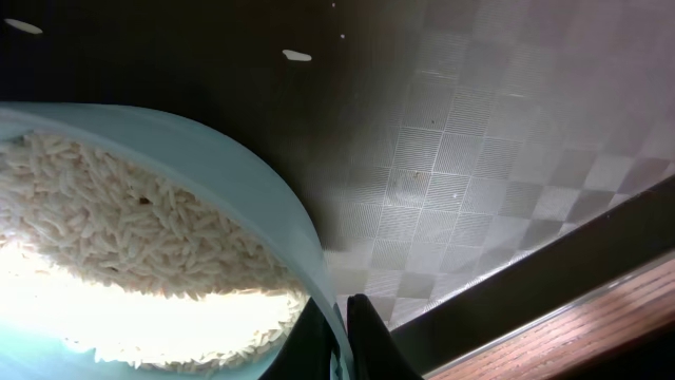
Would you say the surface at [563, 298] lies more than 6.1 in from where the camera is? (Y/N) N
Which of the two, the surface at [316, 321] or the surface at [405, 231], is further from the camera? The surface at [405, 231] is deeper.
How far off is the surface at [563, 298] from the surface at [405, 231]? roughly 2.1 in
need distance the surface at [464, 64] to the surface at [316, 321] I'd say 2.8 in.
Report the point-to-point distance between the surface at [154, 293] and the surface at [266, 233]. Close to 2.1 in.
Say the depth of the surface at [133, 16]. That's 3.0 in.
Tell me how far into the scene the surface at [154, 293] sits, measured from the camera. Roughly 3.9 in from the viewpoint.
